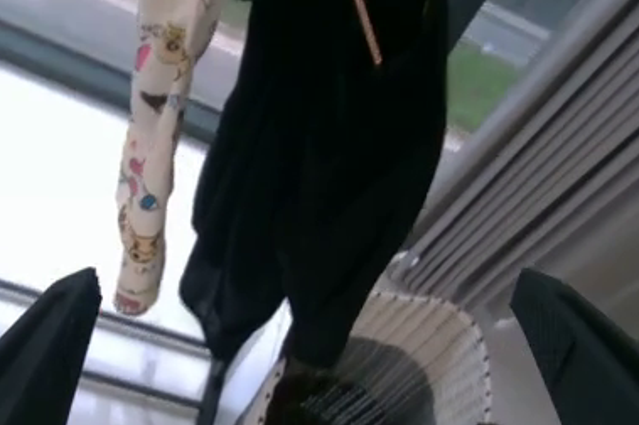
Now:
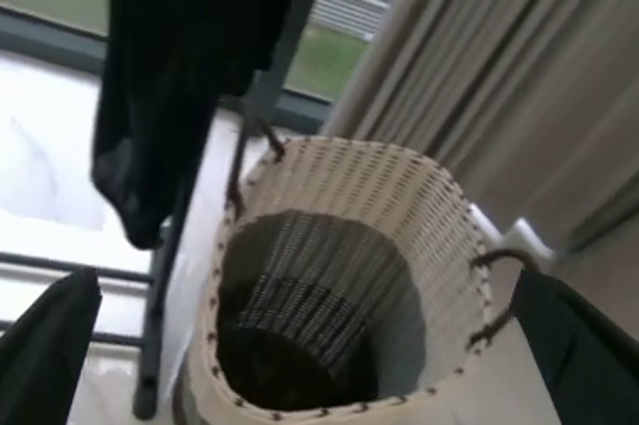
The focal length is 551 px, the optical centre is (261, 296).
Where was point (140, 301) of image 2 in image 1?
[204, 366]
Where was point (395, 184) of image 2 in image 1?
[434, 327]
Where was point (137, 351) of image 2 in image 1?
[196, 412]
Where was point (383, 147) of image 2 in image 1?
[428, 300]
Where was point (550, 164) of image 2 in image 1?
[603, 297]
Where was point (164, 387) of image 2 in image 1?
out of view
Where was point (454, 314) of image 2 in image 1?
out of view
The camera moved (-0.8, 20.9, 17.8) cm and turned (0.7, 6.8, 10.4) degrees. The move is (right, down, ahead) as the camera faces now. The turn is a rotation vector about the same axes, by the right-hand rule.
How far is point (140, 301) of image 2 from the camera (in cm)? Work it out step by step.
Match in image 1: (204, 366)
Lens distortion: small
With the camera's turn undone = (204, 366) rotated by (-0.7, -6.8, -10.4) degrees = (152, 389)
Shift in y = 389 − 301 = 88 px
Pixels from centre = 389 − 296 = 93 px
Depth = (focal length × move down − pixels from centre × move ahead) ÷ shift = (551 × 20.9 − 93 × 17.8) ÷ 88 = (11515.9 − 1655.4) ÷ 88 = 9860.5 ÷ 88 = 112.1 cm
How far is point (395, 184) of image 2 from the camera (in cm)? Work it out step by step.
Match in image 1: (434, 327)
Lens distortion: small
With the camera's turn undone = (434, 327) rotated by (-0.7, -6.8, -10.4) degrees = (368, 308)
Shift in y = 308 − 184 = 124 px
Pixels from centre = 308 − 296 = 12 px
Depth = (focal length × move down − pixels from centre × move ahead) ÷ shift = (551 × 20.9 − 12 × 17.8) ÷ 124 = (11515.9 − 213.6) ÷ 124 = 11302.3 ÷ 124 = 91.1 cm
